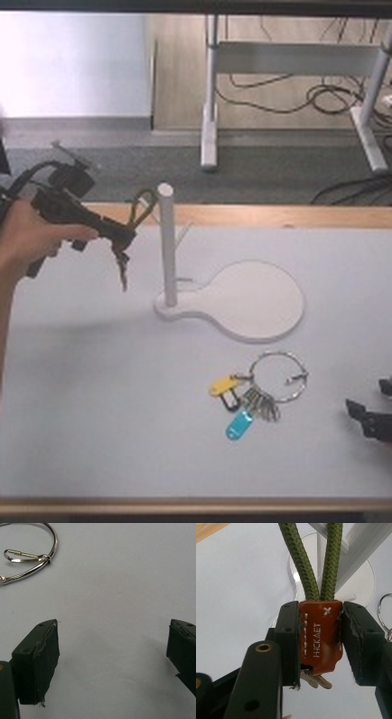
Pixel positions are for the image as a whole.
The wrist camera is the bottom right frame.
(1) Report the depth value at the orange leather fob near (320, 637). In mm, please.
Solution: 99
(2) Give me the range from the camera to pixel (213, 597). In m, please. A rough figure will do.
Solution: 0.28
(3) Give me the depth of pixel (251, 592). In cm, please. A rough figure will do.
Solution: 30
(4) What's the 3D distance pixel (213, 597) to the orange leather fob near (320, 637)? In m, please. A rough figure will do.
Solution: 0.23
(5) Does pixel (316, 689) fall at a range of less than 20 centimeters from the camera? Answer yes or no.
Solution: no
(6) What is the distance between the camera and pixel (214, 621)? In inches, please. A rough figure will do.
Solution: 11
